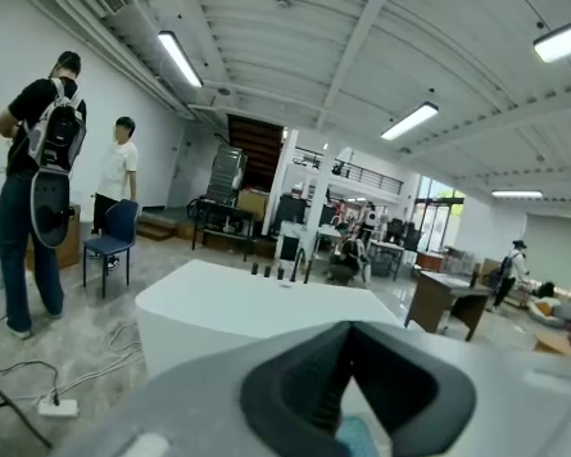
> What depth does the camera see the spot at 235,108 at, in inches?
164.7 in.
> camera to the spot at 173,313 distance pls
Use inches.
40.1 in.
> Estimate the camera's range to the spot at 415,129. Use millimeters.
2970 mm.
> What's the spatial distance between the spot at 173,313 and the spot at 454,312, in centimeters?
340.8 cm.
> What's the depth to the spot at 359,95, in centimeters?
269.6 cm.
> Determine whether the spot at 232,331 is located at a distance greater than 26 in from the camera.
Yes.
